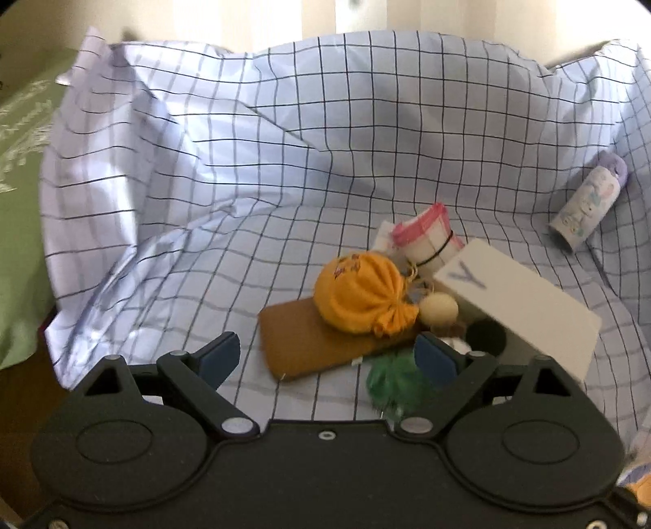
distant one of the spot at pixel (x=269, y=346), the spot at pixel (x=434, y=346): The spot at pixel (x=269, y=346)
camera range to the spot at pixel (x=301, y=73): 33.5cm
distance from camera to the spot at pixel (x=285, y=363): 24.6cm
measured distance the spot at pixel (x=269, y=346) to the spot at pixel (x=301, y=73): 32.9cm
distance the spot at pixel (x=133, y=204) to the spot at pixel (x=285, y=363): 23.5cm
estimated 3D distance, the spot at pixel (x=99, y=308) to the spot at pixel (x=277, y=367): 20.2cm
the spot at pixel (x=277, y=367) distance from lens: 24.4cm
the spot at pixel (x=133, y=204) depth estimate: 28.0cm
